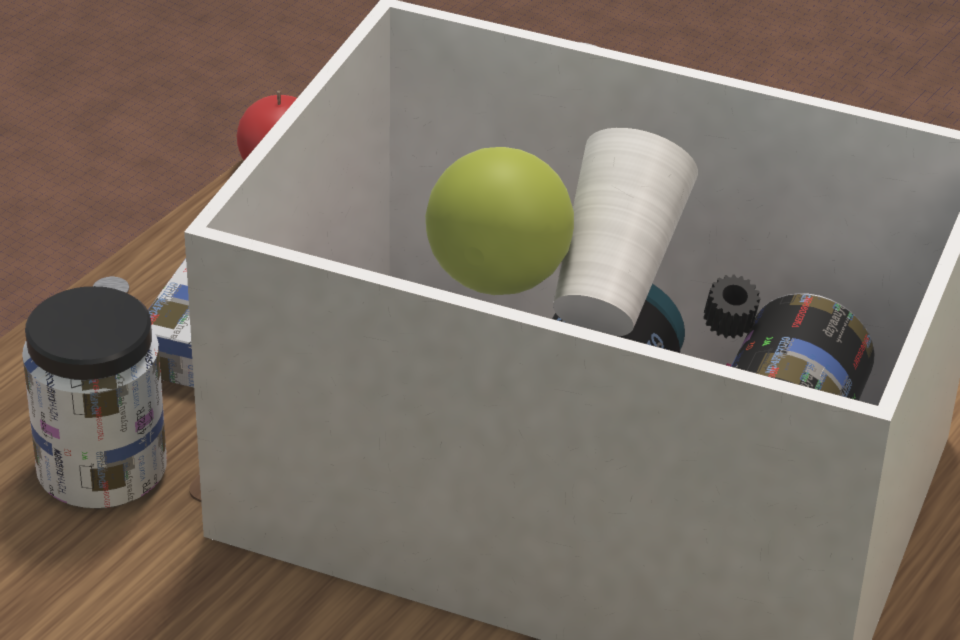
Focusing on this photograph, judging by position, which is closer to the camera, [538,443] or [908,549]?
[538,443]

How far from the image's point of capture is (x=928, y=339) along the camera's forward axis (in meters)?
1.24

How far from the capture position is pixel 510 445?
1273 millimetres

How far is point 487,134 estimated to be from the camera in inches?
58.36

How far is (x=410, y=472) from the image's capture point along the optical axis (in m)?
1.31

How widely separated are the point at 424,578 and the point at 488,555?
0.05 m

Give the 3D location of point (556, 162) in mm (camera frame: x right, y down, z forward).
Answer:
(47, -96, 1475)

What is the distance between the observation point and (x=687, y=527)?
1259 millimetres

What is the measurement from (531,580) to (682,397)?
0.568 feet

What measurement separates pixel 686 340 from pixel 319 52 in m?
2.03

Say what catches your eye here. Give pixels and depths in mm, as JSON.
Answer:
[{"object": "gear", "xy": [731, 306], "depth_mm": 1381}, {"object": "jar", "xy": [94, 397], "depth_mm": 1367}]

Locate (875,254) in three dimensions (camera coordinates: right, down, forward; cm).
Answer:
(23.2, -3.8, 142.5)

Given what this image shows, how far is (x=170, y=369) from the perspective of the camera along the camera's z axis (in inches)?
59.53

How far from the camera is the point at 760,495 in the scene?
122.7 cm

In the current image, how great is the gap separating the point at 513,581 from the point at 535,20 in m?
2.30

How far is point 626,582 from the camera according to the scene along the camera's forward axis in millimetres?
1299

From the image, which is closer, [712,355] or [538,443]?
[538,443]
